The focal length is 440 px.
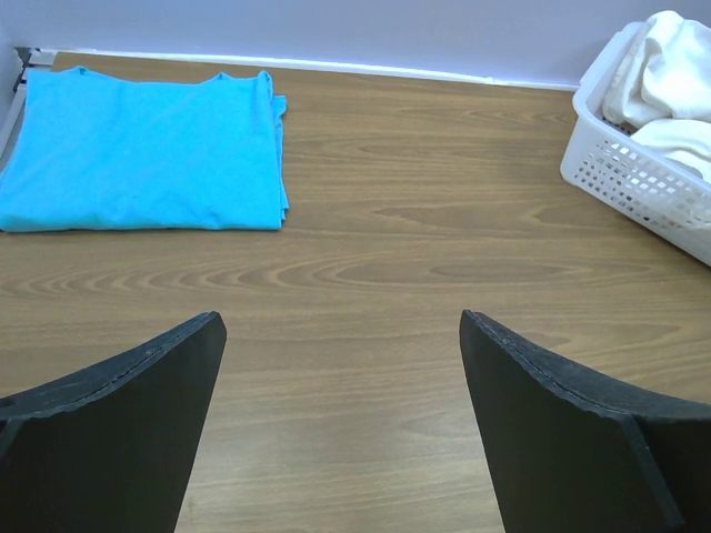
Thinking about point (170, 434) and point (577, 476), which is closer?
point (577, 476)

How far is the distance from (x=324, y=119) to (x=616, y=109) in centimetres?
39.5

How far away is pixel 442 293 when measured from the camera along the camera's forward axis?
0.43 m

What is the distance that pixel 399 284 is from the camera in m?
0.42

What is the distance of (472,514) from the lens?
1.085ft

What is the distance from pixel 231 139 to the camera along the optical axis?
0.46m

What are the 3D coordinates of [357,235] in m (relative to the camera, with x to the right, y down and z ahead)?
(-0.001, -0.038, 0.444)

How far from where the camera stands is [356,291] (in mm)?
412

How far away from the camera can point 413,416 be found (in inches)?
14.21

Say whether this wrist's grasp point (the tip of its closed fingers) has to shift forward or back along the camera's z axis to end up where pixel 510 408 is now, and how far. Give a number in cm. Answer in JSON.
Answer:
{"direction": "back", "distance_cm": 4.5}

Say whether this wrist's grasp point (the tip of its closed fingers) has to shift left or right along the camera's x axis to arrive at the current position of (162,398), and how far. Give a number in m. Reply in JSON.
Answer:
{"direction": "left", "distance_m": 0.042}

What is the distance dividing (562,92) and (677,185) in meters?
0.26

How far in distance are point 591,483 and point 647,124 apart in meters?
0.63

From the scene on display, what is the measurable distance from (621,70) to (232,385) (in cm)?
60.6

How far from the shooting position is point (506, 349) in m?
0.11

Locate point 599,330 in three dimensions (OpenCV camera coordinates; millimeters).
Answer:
(242, 58, 434)

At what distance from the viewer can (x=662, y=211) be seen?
48.2 cm

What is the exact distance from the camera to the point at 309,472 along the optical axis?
327mm

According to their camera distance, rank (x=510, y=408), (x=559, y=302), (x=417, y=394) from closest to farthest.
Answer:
(x=510, y=408) → (x=417, y=394) → (x=559, y=302)

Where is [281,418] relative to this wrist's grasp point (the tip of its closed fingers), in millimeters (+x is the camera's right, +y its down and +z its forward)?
(-55, 99, 194)

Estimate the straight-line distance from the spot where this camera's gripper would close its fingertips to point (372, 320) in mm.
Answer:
252

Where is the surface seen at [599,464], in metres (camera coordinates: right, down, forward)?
(0.037, 0.030, 0.066)

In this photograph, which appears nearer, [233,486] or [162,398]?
[162,398]

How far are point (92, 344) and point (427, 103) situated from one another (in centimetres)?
47.1

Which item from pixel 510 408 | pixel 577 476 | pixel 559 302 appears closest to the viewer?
pixel 577 476

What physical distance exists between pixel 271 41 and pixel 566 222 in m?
0.43

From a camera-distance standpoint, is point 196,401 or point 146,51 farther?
point 146,51
